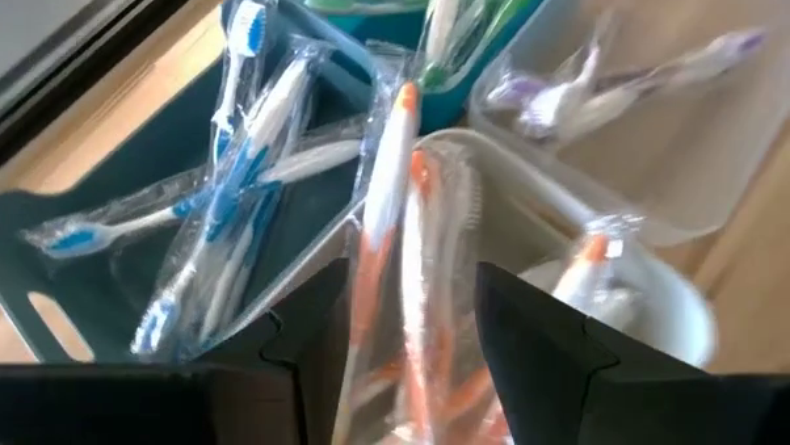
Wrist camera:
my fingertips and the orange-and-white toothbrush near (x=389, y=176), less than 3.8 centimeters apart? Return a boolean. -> false
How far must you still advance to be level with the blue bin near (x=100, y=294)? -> about 9.6 centimeters
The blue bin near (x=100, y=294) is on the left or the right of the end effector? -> left
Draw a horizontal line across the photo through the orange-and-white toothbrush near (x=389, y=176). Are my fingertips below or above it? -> below
